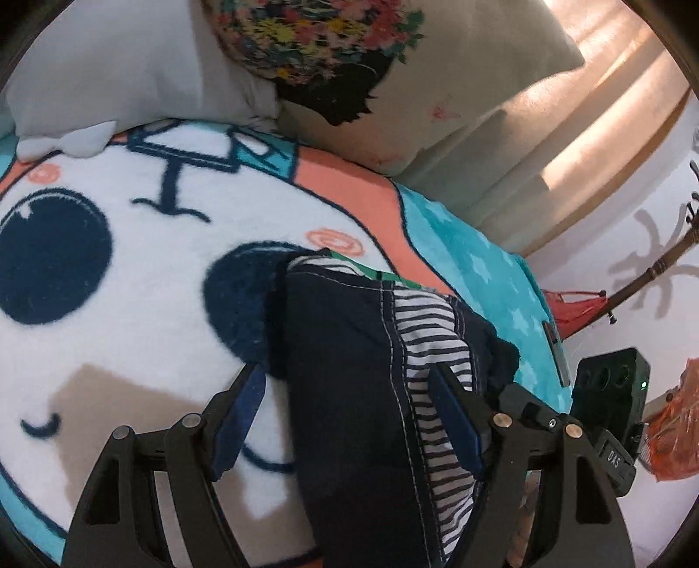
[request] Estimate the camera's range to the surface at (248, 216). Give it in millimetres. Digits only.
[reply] 165
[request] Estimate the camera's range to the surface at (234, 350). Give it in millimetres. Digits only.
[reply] 119
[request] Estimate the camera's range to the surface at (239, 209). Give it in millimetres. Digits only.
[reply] 163
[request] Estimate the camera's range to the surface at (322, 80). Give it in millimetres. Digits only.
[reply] 169
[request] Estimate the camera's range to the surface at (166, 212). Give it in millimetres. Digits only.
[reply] 131
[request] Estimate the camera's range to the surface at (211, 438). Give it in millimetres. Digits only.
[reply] 63
